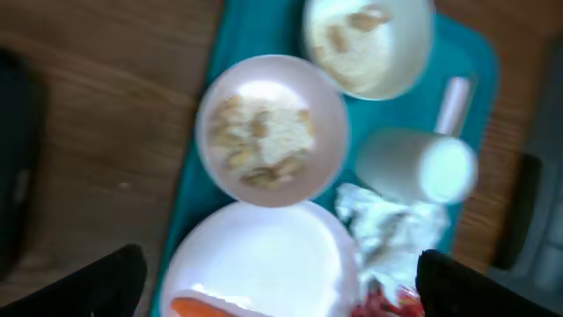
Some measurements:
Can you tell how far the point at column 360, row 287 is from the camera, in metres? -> 0.280 metres.
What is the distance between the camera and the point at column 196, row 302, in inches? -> 10.0 inches.
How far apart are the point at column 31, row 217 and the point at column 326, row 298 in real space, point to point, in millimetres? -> 274 millimetres.
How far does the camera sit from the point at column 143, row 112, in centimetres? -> 23.8 centimetres.
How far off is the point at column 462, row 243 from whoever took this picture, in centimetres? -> 35.9 centimetres.
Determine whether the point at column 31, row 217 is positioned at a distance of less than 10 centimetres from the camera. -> No.
